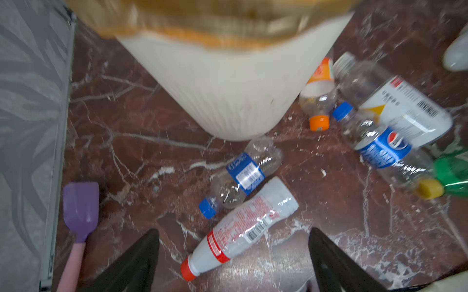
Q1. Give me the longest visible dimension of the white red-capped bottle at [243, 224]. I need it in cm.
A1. 20.4

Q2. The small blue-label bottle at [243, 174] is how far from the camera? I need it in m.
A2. 0.253

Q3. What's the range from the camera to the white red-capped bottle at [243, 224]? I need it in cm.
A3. 23.9

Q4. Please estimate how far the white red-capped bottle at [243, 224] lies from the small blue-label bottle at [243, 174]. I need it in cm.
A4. 6.8

